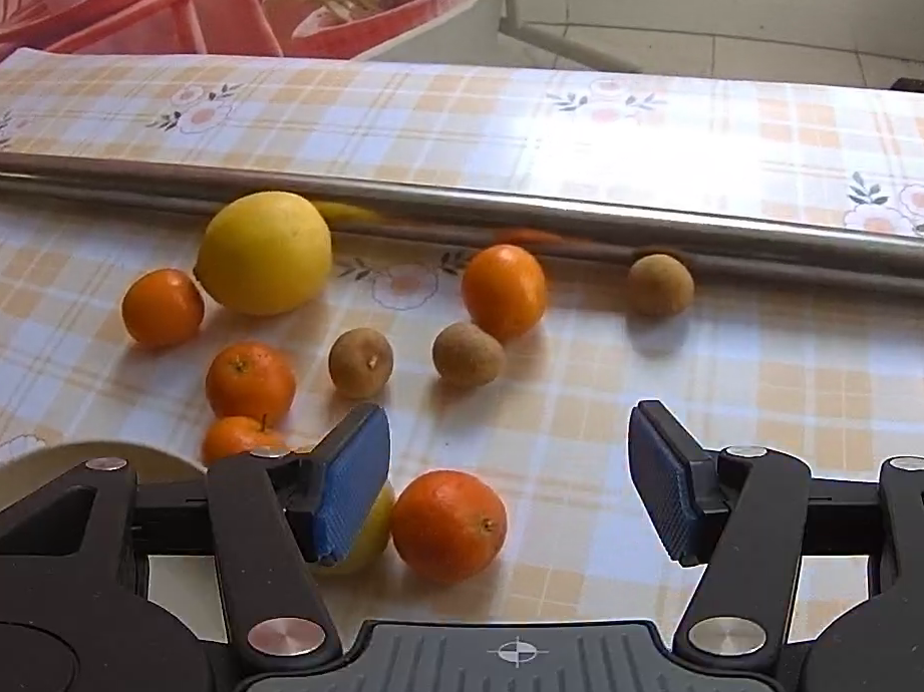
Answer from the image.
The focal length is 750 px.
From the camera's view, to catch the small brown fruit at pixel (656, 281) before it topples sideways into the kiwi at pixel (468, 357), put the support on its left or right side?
left
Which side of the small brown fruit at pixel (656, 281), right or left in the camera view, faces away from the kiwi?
right
